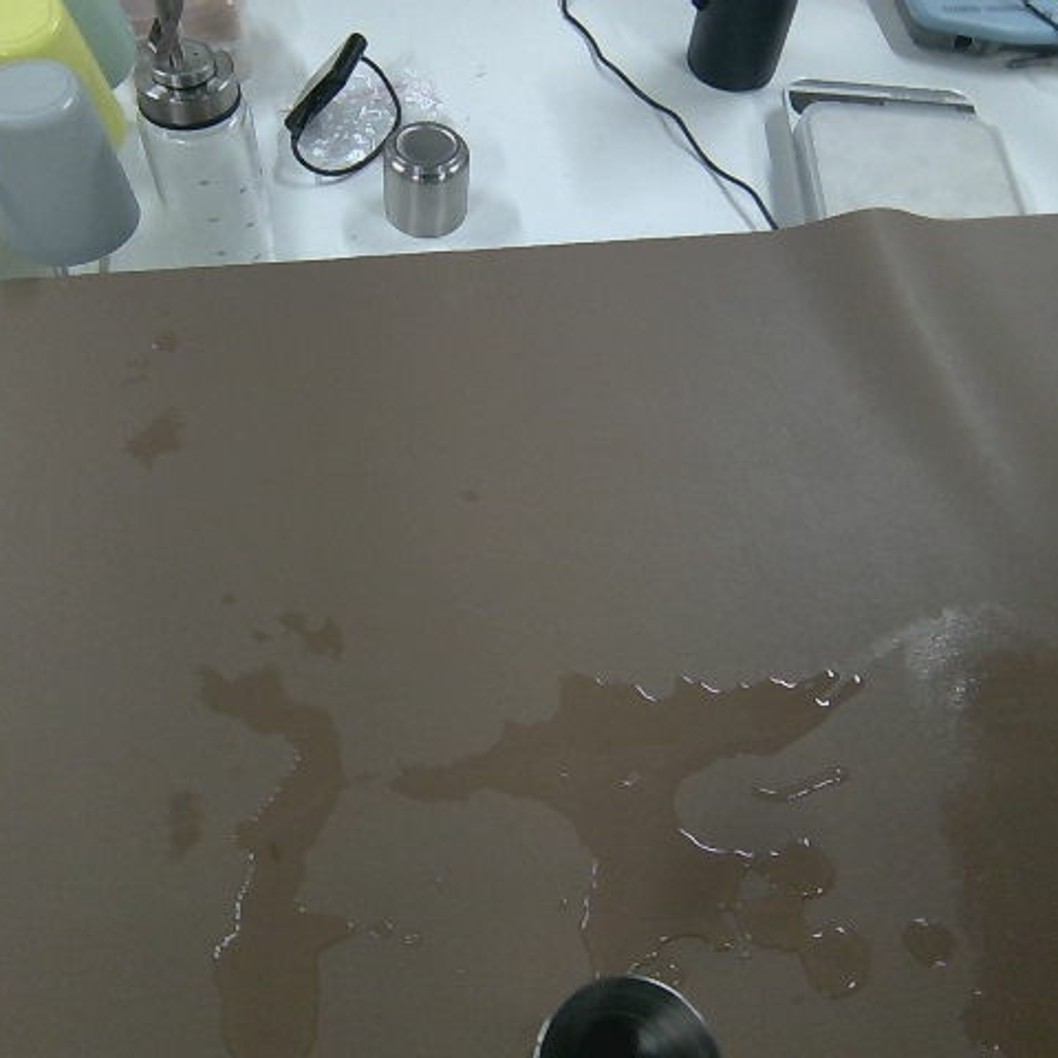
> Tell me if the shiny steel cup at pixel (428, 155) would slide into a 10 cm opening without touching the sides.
yes
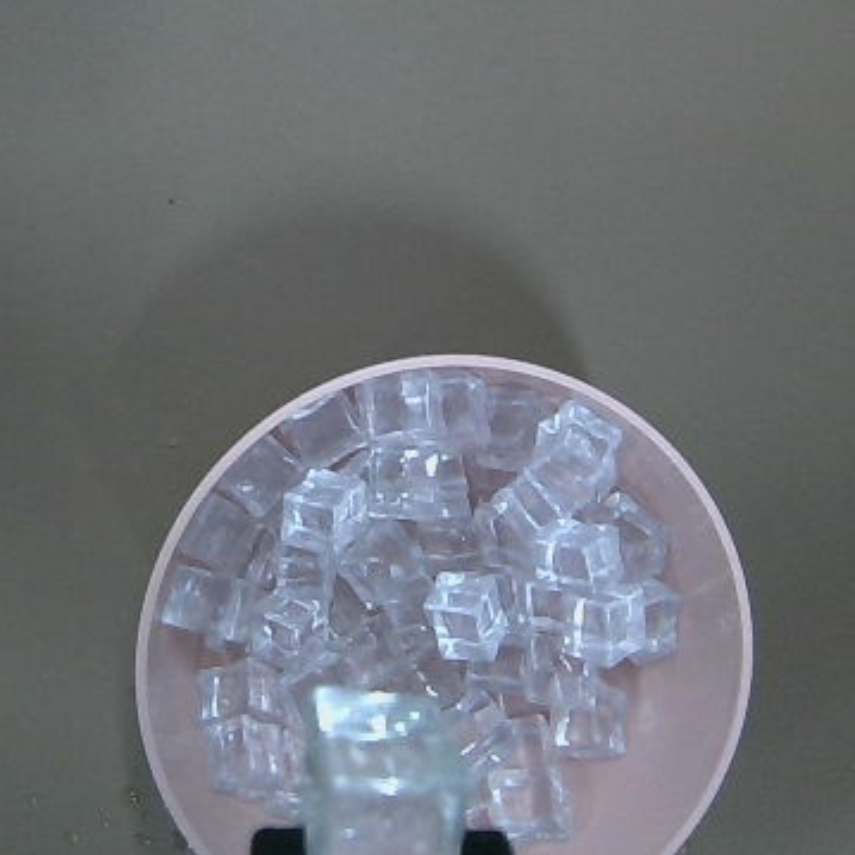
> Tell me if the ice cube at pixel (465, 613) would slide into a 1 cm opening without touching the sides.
no
